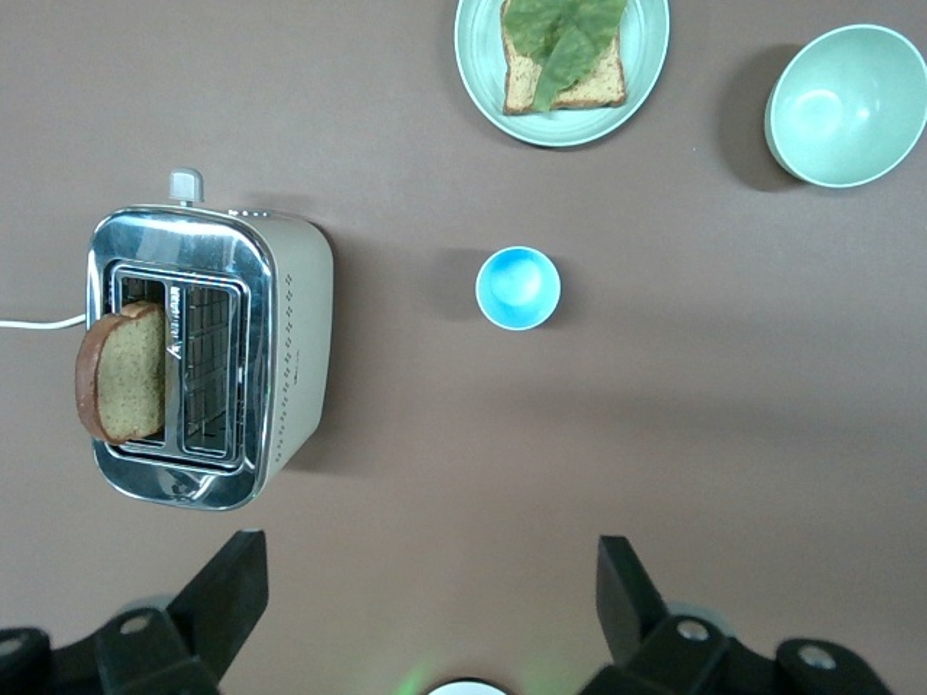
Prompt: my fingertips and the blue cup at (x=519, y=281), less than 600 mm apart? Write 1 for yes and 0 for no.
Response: 1

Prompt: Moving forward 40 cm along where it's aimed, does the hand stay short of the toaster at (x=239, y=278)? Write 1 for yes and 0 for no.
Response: 0

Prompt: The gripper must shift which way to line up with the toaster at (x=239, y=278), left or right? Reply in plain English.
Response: The lateral correction needed for the toaster at (x=239, y=278) is to the left.

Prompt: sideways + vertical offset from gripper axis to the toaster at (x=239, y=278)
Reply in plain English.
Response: The alignment correction needed for the toaster at (x=239, y=278) in the tool frame is 165 mm to the left and 96 mm up.

